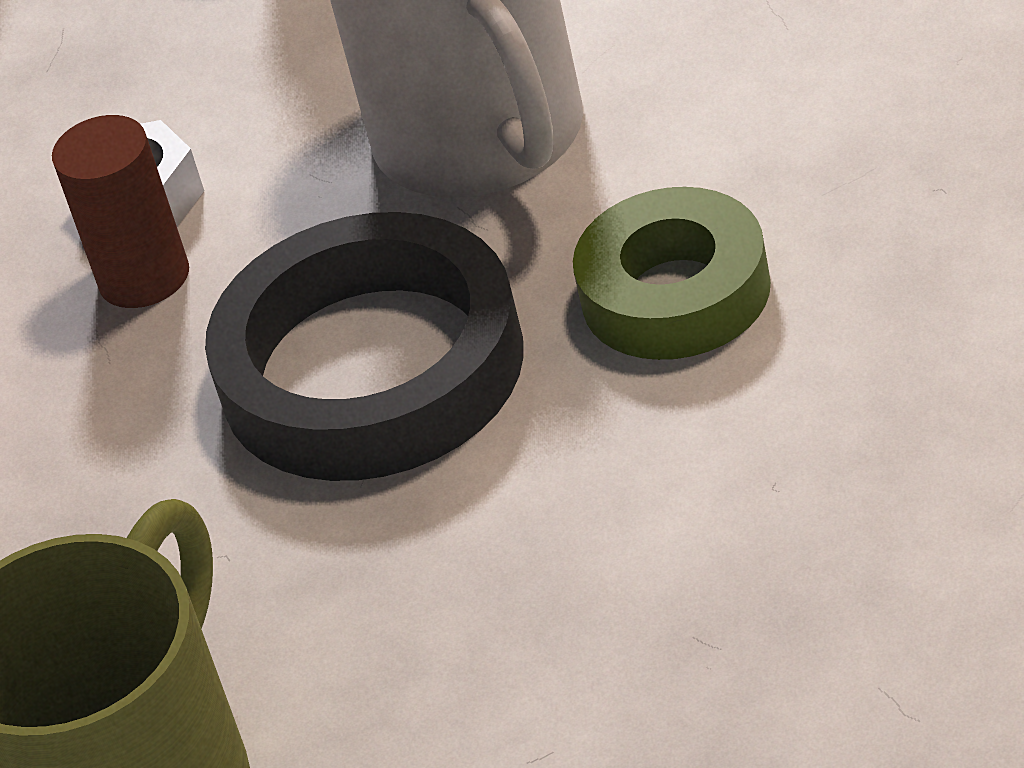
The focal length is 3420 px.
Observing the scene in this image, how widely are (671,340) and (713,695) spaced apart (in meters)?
0.146

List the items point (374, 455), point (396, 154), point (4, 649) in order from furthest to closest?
point (396, 154) > point (374, 455) > point (4, 649)

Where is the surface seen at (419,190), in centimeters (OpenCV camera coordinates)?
(-3.3, -6.8, 120.4)

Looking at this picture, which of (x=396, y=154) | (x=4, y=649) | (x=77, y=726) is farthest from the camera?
(x=396, y=154)

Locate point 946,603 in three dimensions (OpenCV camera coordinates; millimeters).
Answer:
(130, 66, 1026)

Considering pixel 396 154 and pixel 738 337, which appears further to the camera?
pixel 396 154

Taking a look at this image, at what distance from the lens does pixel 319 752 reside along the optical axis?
1029 millimetres

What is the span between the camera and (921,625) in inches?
40.23

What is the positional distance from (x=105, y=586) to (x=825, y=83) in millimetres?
343

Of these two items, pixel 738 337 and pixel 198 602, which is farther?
pixel 738 337

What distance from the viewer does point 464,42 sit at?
3.780 ft

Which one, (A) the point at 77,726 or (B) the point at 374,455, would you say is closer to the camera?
(A) the point at 77,726

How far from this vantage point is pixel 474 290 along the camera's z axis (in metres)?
1.127

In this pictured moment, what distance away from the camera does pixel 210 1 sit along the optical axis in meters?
1.308

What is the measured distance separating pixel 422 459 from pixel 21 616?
6.07 inches

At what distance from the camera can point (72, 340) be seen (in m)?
1.183

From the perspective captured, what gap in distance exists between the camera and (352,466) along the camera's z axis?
1104 millimetres

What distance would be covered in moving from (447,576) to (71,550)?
0.128 m

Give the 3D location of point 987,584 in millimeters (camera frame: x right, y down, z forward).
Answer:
(143, 60, 1029)

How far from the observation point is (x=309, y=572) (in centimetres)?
108.3

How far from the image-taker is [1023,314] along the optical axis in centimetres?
110.8

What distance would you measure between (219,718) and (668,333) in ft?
0.697

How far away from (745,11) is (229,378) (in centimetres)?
25.6
